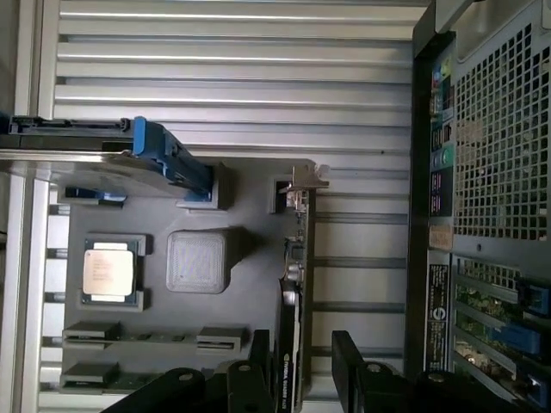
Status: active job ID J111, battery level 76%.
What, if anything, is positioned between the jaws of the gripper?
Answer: A long, narrow computer expansion card standing on its edge is between the jaws.
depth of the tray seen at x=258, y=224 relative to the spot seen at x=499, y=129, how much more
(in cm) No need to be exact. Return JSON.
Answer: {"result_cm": 11}
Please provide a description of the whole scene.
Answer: A grey tray holding computer components, including a square processor and a part with a blue handle, rests on a ridged metal surface. A black gripper reaches in from the bottom edge around an upright expansion card. On the right stands an open computer chassis with a perforated panel and circuit boards inside.
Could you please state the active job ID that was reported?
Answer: The active job ID is J111.
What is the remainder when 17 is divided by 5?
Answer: The remainder is 2.
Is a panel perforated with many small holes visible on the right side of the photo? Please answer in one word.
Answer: Yes
